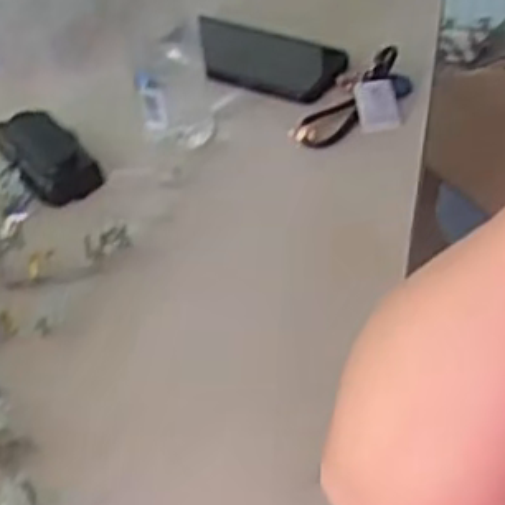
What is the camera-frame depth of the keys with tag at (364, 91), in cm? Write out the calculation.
Opposite edges: (294, 141), (398, 50)
Physical size parallel to the image plane ≈ 11.1 cm
Size in the image = √((398 − 294)² + (141 − 50)²) = 138 px
Focal length ≈ 970 px
Depth = focal length × physical size ÷ size in the image = 970 × 11.1 ÷ 138 = 78.0 cm
